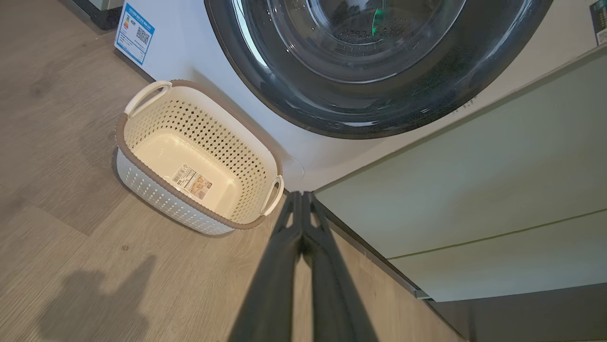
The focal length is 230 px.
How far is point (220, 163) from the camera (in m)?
0.599
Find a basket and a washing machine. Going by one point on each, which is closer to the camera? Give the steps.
Basket: pixel (197, 165), depth ≈ 56.2 cm
Washing machine: pixel (348, 75), depth ≈ 42.2 cm
Compare the depths: 42.2 < 56.2
Closer to the camera: washing machine
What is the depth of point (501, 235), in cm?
61.8
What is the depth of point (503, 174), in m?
0.482
